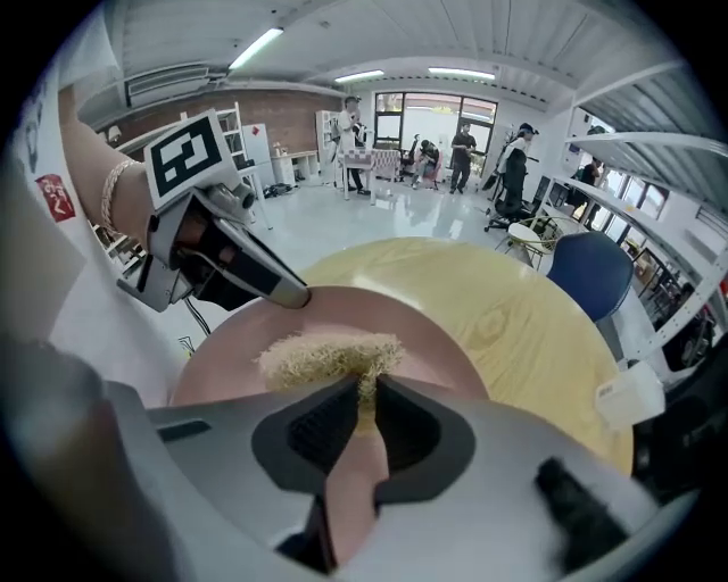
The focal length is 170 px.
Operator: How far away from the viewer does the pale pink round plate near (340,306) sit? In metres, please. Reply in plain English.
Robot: The estimated depth of the pale pink round plate near (340,306) from the camera is 0.17 meters.
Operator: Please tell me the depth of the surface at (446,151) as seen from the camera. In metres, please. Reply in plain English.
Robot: As far as I can tell, the surface at (446,151) is 3.62 meters from the camera.
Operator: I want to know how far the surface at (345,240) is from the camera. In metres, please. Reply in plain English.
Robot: The surface at (345,240) sits 1.81 meters from the camera.
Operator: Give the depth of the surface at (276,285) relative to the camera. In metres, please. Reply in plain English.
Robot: The surface at (276,285) has a depth from the camera of 0.13 meters.
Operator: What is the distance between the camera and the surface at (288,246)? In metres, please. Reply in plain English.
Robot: The camera sees the surface at (288,246) at a depth of 1.75 meters.
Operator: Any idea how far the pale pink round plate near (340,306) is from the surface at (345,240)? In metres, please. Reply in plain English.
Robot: The surface at (345,240) lies at a distance from the pale pink round plate near (340,306) of about 1.74 meters.
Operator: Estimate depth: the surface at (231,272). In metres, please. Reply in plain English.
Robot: The surface at (231,272) sits 0.11 meters from the camera.
